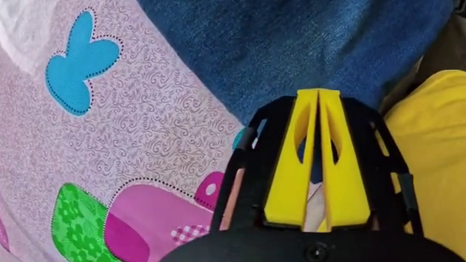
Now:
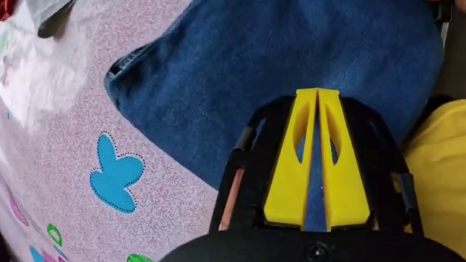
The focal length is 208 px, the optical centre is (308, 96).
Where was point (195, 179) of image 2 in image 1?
[179, 78]
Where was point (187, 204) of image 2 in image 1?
[157, 112]
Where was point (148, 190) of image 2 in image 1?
[113, 86]
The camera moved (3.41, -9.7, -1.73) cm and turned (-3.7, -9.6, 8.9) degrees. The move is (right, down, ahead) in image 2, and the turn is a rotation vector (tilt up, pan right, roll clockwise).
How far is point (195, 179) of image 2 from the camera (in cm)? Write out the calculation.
Same point in image 1: (179, 78)
Lens distortion: too large to triangulate
Estimated depth ≈ 19.0 cm
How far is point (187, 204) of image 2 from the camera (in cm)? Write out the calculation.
Same point in image 1: (157, 112)
Lens distortion: too large to triangulate
Estimated depth ≈ 18.6 cm
